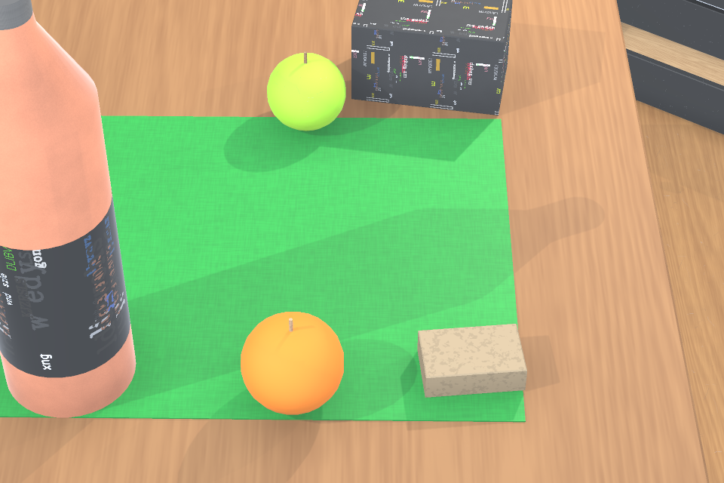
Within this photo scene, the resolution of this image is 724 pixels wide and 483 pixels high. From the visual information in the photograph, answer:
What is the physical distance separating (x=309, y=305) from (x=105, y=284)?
182 mm

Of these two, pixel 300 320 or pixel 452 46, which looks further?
pixel 452 46

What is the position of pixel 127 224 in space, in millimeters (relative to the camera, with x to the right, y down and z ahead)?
(-175, -13, 1200)

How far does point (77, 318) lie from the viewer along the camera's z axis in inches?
39.62

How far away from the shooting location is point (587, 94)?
1.313m

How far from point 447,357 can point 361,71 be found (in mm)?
305

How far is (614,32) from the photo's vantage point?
137.4 cm

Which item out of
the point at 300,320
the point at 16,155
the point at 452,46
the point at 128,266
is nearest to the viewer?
the point at 16,155

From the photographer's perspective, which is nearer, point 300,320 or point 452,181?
point 300,320

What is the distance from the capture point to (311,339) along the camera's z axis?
1.034m

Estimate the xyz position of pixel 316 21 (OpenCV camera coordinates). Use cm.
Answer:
(-3.9, -18.9, 138.5)

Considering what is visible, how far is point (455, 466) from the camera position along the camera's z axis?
1.039 m

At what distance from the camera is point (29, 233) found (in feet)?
3.112

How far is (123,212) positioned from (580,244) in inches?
13.47

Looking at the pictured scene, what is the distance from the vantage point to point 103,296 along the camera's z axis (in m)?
1.012

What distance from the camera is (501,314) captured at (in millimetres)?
1134

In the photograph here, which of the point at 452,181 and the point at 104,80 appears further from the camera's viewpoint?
the point at 104,80

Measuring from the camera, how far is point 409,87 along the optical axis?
1.288m

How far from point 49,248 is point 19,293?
1.78 inches

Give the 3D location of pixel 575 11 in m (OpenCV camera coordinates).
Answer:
(0.186, -0.199, 1.396)

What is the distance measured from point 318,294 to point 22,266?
251 mm

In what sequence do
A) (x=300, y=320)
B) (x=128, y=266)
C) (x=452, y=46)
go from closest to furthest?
(x=300, y=320)
(x=128, y=266)
(x=452, y=46)

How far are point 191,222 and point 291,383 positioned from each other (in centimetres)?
22.0
